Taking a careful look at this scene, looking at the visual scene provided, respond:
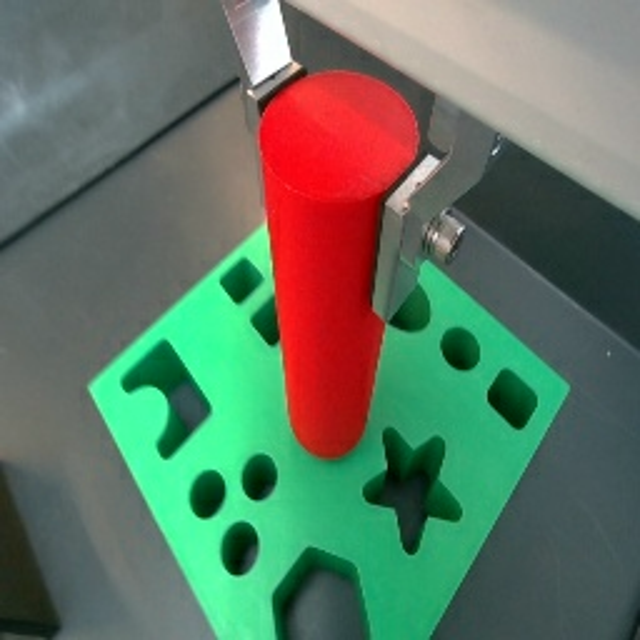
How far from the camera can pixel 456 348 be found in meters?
0.283

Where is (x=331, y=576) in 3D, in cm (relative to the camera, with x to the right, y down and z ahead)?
(1.2, 12.0, 24.3)

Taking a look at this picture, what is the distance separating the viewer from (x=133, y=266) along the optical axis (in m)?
0.377

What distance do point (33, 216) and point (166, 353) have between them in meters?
0.238

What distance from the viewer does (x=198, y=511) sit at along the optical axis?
239 millimetres

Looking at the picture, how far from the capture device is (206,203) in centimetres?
41.1

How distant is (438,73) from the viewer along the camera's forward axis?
78 mm

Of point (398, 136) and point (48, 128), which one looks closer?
point (398, 136)

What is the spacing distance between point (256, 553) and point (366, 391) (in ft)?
0.404

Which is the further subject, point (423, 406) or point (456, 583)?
point (423, 406)

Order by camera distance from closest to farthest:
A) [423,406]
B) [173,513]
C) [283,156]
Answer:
1. [283,156]
2. [173,513]
3. [423,406]

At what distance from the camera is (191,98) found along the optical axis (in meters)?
0.477

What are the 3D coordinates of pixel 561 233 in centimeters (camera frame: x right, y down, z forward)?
(20.7, -5.4, 32.2)

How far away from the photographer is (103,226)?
1.322 ft

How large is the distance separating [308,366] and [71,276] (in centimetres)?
31.7

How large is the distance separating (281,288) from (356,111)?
5.3 centimetres

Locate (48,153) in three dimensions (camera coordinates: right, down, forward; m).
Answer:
(-0.280, -0.132, 0.409)

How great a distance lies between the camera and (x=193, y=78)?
0.480 m

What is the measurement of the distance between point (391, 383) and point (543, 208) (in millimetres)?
189

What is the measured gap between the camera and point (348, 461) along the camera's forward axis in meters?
0.234

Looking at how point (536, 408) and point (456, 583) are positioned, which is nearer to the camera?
point (456, 583)

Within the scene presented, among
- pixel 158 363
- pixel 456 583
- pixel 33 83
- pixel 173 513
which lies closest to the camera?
pixel 456 583

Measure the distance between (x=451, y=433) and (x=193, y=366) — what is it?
0.171 m
